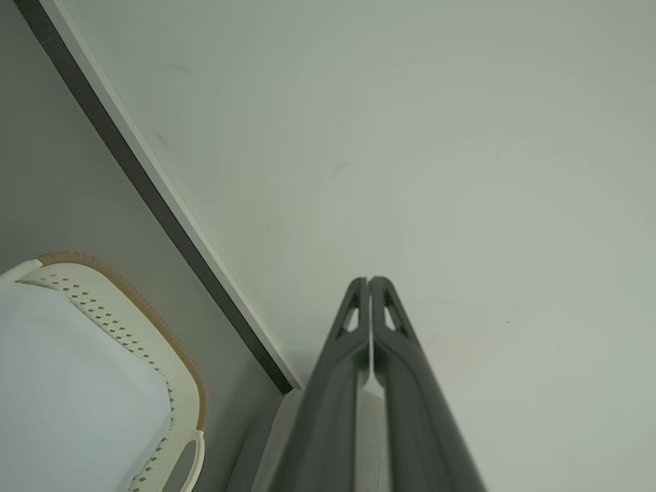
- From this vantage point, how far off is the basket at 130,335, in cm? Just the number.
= 45.0
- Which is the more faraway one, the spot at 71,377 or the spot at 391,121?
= spot at 391,121
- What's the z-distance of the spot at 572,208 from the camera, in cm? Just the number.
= 51.0
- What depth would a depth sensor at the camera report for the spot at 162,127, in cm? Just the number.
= 57.5
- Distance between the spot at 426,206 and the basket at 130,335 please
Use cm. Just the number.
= 47.6
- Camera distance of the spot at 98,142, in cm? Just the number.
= 59.7
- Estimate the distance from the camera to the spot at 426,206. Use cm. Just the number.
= 55.8
